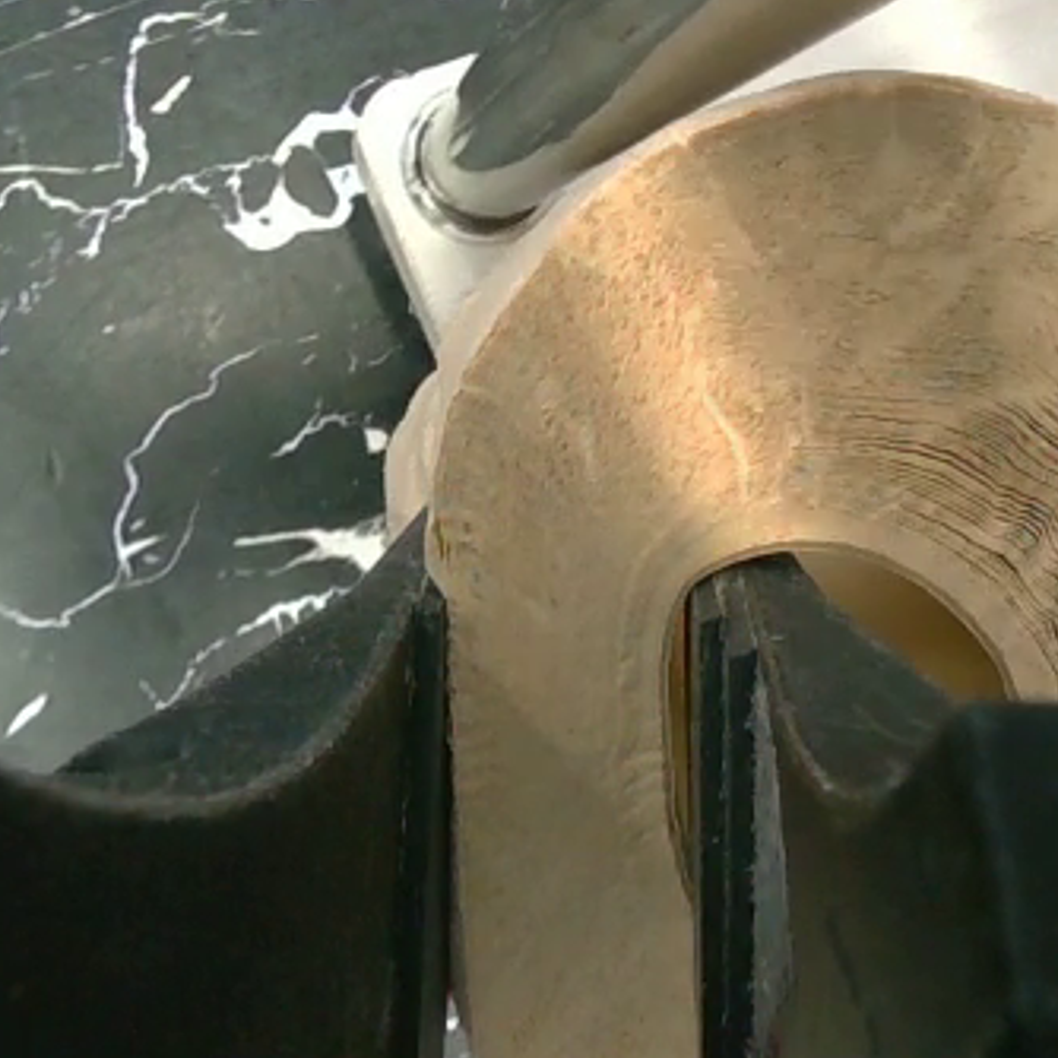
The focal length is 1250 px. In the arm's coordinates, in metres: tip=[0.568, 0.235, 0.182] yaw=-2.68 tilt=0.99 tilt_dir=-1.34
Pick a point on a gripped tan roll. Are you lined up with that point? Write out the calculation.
Gripped tan roll: at (904, 321)
Spot straight below the gripper: (597, 522)
Gap right in the picture ≈ 0.026 m
Gap up in the picture ≈ 0.022 m
Picture right, in the arm's axes = (cos(yaw), sin(yaw)) = (cos(-2.68), sin(-2.68)) = (-0.895, -0.445)
Picture up, in the arm's axes = (-sin(yaw), cos(yaw)) = (0.445, -0.895)
Move = gap right × picture right + gap up × picture up = 0.026 × (-0.895, -0.445) + 0.022 × (0.445, -0.895) = (-0.013, -0.031) m
Goal = tip + move = (0.568, 0.235) + (-0.013, -0.031) = (0.555, 0.204) m
Length of the move = √((-0.013)² + (-0.031)²) = 0.034 m
Lined up (within 0.02 m)? 0.034 ≥ 0.02, so no
